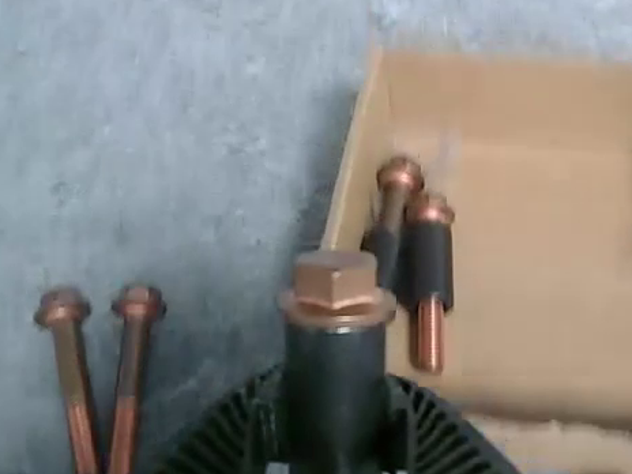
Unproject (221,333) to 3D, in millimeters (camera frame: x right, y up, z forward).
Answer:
(-39, -40, 256)

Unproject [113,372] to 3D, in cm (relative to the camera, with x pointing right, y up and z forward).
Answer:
(-8.0, -5.4, 25.0)

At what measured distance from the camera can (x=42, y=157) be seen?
32.4cm

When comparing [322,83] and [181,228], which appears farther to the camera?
[322,83]

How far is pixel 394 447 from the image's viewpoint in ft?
0.37

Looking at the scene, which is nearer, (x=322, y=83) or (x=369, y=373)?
(x=369, y=373)

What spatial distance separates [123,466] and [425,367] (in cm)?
11.5

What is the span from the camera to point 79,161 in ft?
1.05

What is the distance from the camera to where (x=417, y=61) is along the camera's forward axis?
0.27 meters

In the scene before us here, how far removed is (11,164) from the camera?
32.4 centimetres

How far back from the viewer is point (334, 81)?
33.8 cm

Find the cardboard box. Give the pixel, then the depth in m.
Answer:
(599, 446), 0.179 m

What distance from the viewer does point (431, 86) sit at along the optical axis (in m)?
0.27

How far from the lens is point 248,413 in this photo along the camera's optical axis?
0.11 metres

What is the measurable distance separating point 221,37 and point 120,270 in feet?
0.53

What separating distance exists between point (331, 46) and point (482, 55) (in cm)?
11.8

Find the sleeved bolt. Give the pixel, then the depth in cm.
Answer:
[334, 297], 10.8 cm

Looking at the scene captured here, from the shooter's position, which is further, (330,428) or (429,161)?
(429,161)

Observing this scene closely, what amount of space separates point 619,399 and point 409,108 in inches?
6.10
